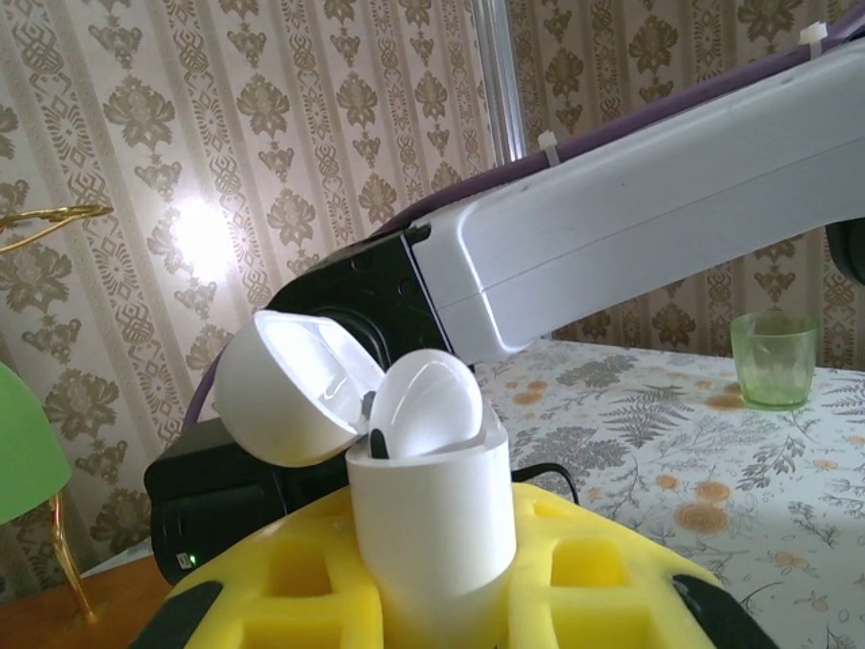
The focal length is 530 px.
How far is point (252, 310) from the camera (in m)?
0.644
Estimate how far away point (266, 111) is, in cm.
64.1
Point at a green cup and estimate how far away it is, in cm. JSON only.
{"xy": [773, 341], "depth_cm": 53.8}
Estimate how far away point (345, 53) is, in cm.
70.8
